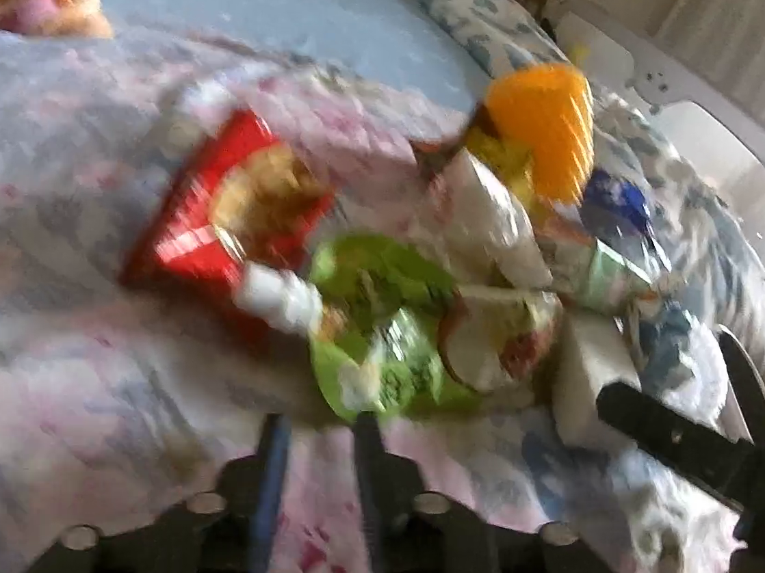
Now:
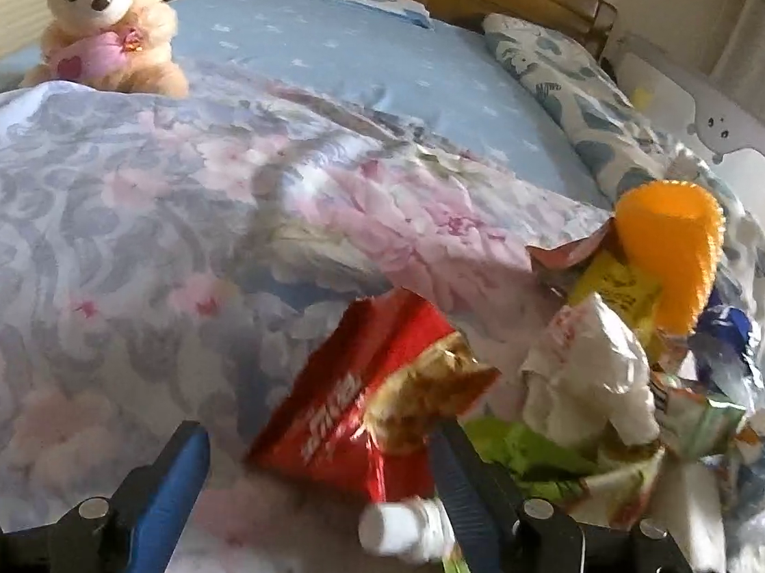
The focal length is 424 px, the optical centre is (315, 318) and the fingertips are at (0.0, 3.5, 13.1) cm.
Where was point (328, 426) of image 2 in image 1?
[178, 221]
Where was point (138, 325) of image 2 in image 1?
[48, 197]
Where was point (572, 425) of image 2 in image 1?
[460, 277]
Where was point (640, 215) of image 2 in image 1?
[506, 92]
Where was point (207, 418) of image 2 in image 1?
[94, 254]
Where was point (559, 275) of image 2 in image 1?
[440, 159]
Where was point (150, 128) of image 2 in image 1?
[74, 63]
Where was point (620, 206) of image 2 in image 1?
[490, 90]
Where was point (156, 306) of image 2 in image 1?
[64, 184]
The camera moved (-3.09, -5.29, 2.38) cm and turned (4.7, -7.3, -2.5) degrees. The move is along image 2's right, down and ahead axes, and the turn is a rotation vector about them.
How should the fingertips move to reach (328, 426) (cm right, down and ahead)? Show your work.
In image 1: (178, 221)
Lens distortion: small
Corrected for the turn = (178, 221) rotated by (-4.7, 7.3, 2.5) degrees = (241, 255)
Parallax in y = 255 - 426 = -171 px
Pixels from centre = 255 - 318 = -63 px
Depth = (focal length * move down - pixels from centre * move ahead) / parallax = (424 * (-5.29) - (-63) * 2.38) / (-171) = (-2242.96 - (-149.94)) / (-171) = -2093.02 / (-171) = 12.2 cm
Right of the camera = (x - centre x) * depth / focal length = (328 - 315) * 12.2 / 424 = 0.4 cm
Down from the camera = (y - centre y) * depth / focal length = (426 - 318) * 12.2 / 424 = 3.1 cm
Offset = (right, down, depth) - fingertips = (0.4, 3.1, 12.2) - (0.0, 3.5, 13.1) = (0.4, -0.4, -0.9) cm
Between the fingers? yes
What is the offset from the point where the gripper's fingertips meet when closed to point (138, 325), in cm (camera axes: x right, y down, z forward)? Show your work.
In image 1: (48, 197)
Lens distortion: too large to triangulate
Estimated depth ≈ 16.7 cm
Right of the camera ≈ -7.4 cm
Down from the camera ≈ 0.3 cm
Offset = (right, down, depth) - fingertips = (-7.4, 0.3, 16.7) - (0.0, 3.5, 13.1) = (-7.4, -3.2, 3.6) cm
Between the fingers? no
